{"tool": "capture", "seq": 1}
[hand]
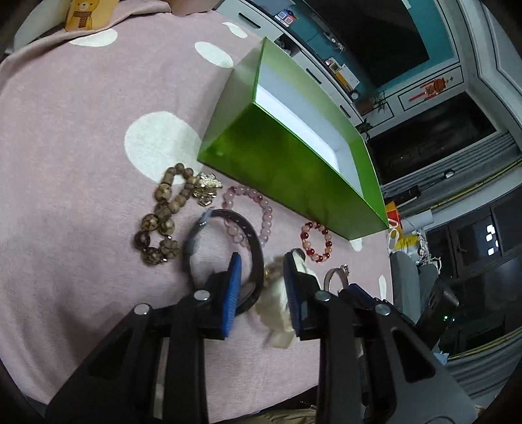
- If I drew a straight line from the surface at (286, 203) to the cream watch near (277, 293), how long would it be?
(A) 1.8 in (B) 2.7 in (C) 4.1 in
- C
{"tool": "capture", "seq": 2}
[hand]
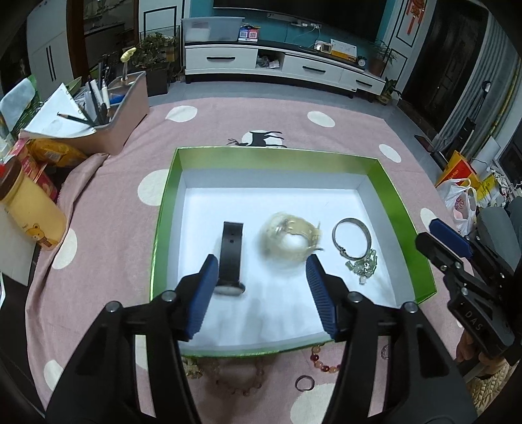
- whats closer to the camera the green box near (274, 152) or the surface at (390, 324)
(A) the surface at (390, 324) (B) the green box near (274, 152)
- A
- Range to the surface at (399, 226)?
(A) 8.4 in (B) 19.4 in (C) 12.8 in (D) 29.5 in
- A
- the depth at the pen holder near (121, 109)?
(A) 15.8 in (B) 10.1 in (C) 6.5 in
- B
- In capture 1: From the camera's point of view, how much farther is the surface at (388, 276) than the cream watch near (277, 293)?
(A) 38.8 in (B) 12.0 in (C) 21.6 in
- B
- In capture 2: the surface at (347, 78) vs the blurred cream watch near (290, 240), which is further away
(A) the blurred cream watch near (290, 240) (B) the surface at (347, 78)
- B
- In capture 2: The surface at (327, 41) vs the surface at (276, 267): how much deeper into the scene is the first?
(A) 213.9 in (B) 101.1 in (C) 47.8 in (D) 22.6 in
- C
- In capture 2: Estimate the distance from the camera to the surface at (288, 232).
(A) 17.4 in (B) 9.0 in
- B
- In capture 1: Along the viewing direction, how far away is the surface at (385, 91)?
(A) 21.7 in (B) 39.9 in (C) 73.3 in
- C
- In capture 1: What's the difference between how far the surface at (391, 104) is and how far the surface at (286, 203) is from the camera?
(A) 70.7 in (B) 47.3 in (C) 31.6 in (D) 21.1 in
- A
